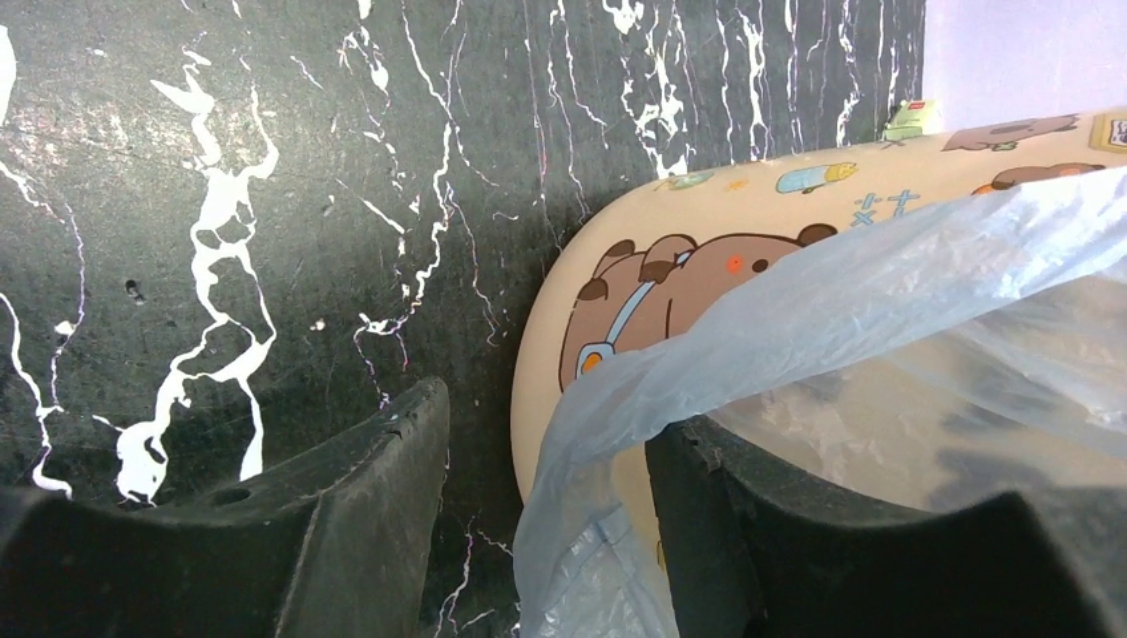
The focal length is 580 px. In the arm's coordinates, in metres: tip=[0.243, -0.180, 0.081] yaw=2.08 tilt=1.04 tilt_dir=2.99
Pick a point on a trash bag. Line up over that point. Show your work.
Trash bag: at (831, 315)
Spot straight below the gripper: (398, 358)
Gap right in the image ≈ 0.024 m
Gap up in the image ≈ 0.023 m
Image right, in the arm's axes = (cos(yaw), sin(yaw)) = (cos(2.08), sin(2.08)) = (-0.487, 0.873)
Image up, in the arm's axes = (-sin(yaw), cos(yaw)) = (-0.873, -0.487)
Move = gap right × image right + gap up × image up = 0.024 × (-0.487, 0.873) + 0.023 × (-0.873, -0.487) = (-0.032, 0.010) m
Goal = tip + move = (0.243, -0.180) + (-0.032, 0.010) = (0.211, -0.170) m
Distance to move = √((-0.032)² + 0.010²) = 0.034 m
Lined up already (within 0.02 m)? 0.034 ≥ 0.02, so no
